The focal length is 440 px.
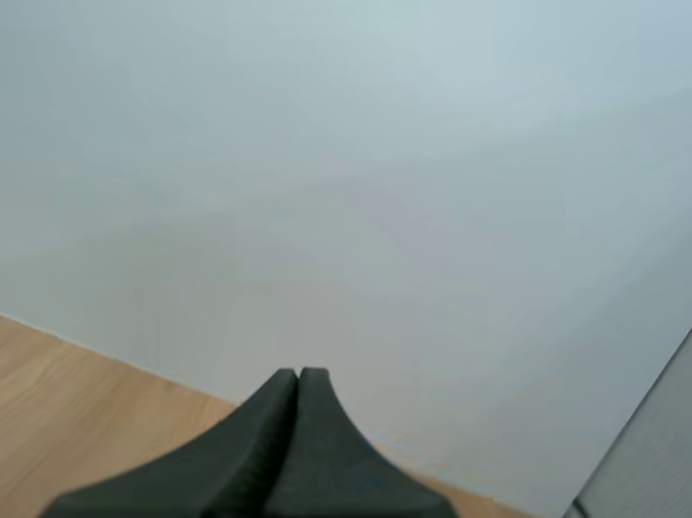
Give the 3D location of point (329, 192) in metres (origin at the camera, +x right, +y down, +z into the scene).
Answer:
(-0.017, -0.069, 0.457)

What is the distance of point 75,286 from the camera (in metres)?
0.496

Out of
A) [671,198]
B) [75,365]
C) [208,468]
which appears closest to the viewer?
[208,468]

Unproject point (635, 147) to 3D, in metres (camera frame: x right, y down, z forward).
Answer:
(0.279, -0.107, 0.418)

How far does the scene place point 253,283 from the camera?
0.488 meters

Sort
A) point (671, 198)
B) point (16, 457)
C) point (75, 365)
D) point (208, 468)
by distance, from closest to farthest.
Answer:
point (208, 468)
point (16, 457)
point (671, 198)
point (75, 365)

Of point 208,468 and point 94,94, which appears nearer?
point 208,468

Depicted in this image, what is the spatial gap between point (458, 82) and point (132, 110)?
31.9 cm

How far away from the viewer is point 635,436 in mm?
495

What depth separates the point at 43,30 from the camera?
41.8cm

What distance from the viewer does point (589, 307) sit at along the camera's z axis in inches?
18.58

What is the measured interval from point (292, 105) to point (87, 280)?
300 mm

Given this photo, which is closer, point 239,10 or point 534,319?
point 239,10

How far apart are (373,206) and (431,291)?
0.113 meters

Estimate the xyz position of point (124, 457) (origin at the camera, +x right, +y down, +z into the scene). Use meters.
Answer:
(-0.205, 0.184, 0.401)

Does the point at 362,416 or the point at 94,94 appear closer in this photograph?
the point at 94,94

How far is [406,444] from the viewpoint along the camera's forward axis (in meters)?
0.542

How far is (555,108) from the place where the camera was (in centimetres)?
41.1

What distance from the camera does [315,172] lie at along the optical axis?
45.3 centimetres

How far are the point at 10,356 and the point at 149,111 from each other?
29.4cm

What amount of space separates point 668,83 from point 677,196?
0.110 m

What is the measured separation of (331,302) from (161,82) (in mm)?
281

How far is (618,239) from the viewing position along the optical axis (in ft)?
1.470
